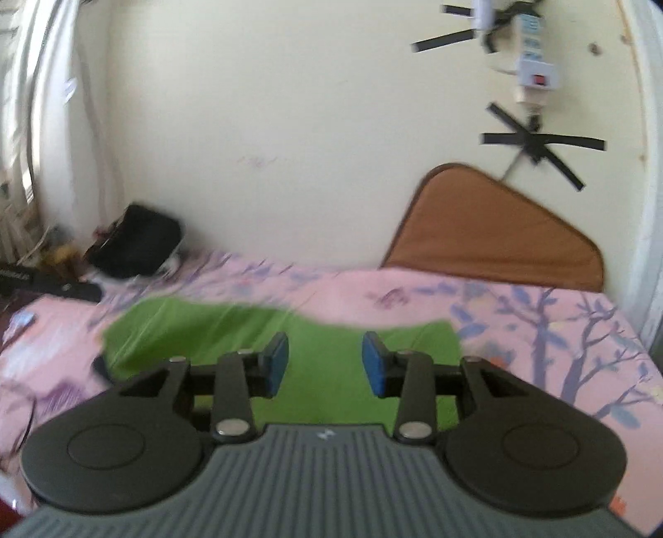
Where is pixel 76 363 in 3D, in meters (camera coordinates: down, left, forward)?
(0.126, 0.353, 0.310)

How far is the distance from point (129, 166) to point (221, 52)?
456 millimetres

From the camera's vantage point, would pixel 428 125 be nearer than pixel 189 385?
No

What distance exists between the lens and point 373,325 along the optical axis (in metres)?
0.379

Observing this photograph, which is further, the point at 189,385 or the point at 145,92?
the point at 145,92

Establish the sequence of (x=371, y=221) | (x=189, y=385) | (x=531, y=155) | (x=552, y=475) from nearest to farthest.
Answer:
(x=552, y=475) < (x=189, y=385) < (x=531, y=155) < (x=371, y=221)

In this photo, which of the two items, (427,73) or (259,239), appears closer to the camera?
(427,73)

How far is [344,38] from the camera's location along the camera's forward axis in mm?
387

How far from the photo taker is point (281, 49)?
43.3cm

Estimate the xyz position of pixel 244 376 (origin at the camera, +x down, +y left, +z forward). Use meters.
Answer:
(0.028, 0.023, 0.079)

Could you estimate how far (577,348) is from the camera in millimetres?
273

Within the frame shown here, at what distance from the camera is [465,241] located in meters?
0.427

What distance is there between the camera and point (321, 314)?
1.371 feet

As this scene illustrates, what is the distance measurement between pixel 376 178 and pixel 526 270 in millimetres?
274

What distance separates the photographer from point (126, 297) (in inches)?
19.66

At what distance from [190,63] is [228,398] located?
72.2cm

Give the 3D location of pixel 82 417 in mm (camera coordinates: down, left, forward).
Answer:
(35, 59, 50)

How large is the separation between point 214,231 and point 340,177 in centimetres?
32.7

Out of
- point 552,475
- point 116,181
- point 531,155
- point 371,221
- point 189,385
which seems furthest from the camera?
point 116,181

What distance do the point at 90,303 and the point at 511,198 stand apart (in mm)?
762

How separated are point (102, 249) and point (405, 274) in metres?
0.594

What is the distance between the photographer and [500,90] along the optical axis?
331mm

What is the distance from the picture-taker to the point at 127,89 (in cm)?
61.7
